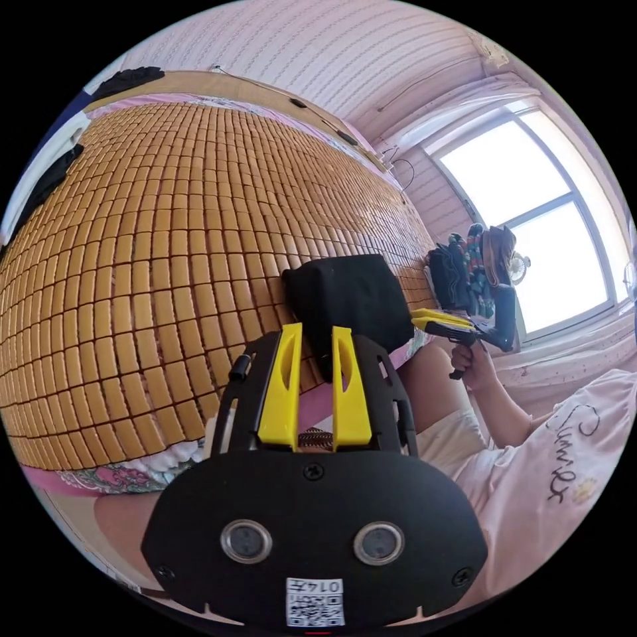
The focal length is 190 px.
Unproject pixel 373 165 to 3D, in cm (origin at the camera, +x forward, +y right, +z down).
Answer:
(114.1, 42.4, -128.5)

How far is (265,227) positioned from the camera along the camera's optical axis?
1.140 ft

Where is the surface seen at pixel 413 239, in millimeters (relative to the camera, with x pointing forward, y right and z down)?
(982, 560, -522)

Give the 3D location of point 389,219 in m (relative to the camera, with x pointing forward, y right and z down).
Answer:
(0.836, 0.353, -0.542)

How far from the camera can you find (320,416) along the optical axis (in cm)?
34.7

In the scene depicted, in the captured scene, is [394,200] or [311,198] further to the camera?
[394,200]

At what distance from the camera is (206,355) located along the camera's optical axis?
0.230 metres

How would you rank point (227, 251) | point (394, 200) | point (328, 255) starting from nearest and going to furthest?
point (227, 251)
point (328, 255)
point (394, 200)

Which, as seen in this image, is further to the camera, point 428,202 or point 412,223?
point 428,202

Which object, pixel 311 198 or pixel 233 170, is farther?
pixel 311 198

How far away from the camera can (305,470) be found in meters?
0.047

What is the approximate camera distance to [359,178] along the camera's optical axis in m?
0.809

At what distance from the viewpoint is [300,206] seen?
0.447 meters

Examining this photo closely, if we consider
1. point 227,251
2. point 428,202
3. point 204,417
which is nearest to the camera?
point 204,417

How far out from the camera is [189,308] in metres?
0.230

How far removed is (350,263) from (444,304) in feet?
2.333

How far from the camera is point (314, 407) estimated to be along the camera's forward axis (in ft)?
1.069

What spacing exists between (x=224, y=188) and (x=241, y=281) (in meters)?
0.242

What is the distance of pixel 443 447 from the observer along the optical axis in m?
0.355

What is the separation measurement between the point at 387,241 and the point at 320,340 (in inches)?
23.93

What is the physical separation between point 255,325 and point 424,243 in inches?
52.38

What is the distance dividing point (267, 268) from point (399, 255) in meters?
0.633

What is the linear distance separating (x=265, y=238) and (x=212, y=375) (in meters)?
0.271
